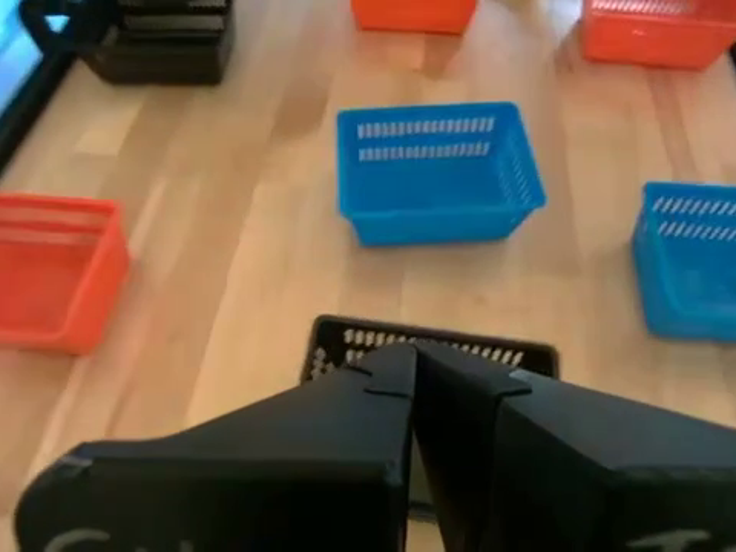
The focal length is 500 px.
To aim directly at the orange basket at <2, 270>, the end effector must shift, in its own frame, down.
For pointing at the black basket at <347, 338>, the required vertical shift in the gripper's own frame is down.
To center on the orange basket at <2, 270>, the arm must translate left.
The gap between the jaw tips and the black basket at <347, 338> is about 218 mm.
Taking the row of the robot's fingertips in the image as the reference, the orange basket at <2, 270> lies above it.
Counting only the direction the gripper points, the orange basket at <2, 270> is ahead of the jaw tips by 274 mm.
